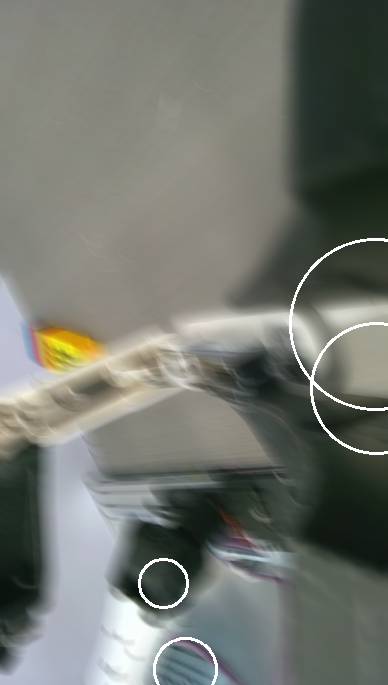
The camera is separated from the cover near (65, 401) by 157 millimetres.
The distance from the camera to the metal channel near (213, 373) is 131 millimetres.
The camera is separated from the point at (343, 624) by 31 millimetres.
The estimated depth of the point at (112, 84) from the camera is 350 millimetres.
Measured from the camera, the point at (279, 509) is 408 millimetres away.
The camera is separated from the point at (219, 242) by 341 millimetres.
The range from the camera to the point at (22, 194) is 499 millimetres.
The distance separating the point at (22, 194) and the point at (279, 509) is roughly 544 millimetres.
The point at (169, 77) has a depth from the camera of 312 millimetres.
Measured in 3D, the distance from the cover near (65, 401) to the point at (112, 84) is 346 millimetres.
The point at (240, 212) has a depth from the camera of 318 millimetres.
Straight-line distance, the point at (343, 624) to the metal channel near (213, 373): 101 millimetres.
